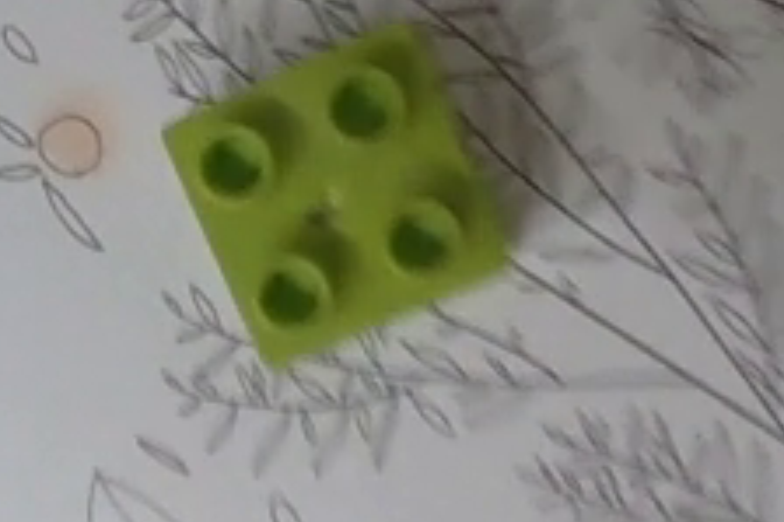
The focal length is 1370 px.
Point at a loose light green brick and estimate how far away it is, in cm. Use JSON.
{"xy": [337, 190], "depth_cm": 15.6}
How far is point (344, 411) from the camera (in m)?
0.179
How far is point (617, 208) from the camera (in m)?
0.173
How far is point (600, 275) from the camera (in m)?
0.174
